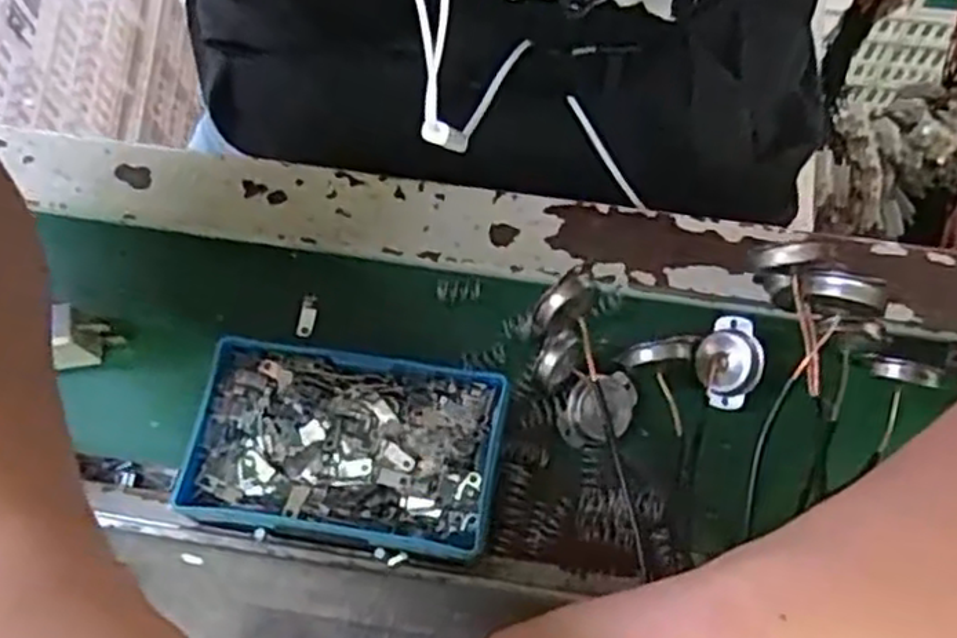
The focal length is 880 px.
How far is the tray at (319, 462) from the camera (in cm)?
33.8
